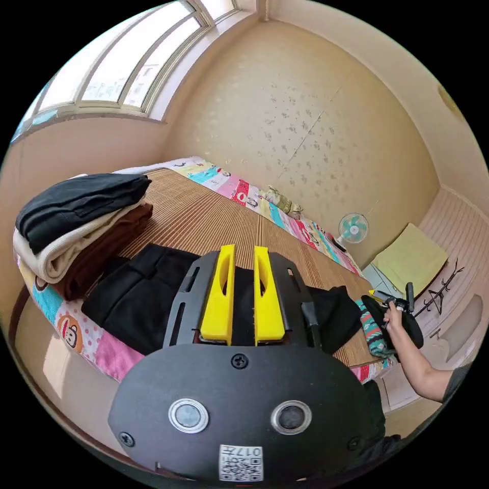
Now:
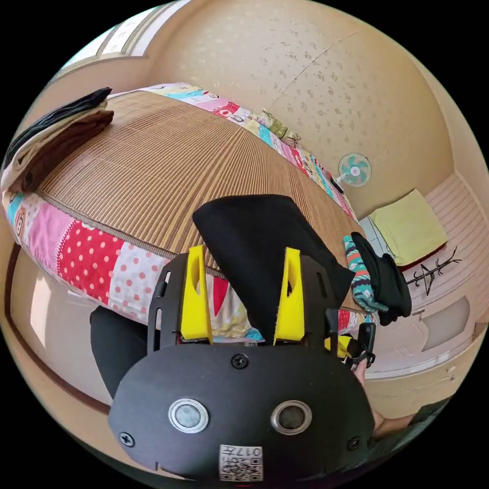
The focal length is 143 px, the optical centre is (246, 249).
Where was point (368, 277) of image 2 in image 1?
[380, 333]
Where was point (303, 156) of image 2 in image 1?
[307, 226]
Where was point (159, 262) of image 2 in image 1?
hidden
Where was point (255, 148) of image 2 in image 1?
[275, 239]
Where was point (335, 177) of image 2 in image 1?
[337, 237]
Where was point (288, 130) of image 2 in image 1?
[292, 204]
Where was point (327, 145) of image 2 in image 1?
[326, 210]
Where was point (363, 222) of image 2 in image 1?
[367, 271]
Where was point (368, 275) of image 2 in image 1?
[379, 331]
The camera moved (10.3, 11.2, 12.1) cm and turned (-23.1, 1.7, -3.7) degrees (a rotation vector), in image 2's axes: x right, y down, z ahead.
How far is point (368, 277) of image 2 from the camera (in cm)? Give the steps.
Same point in image 1: (380, 333)
Lens distortion: too large to triangulate
Estimated depth ≈ 43.8 cm
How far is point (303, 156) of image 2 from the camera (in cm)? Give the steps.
Same point in image 1: (307, 226)
Lens distortion: too large to triangulate
Estimated depth ≈ 101.2 cm
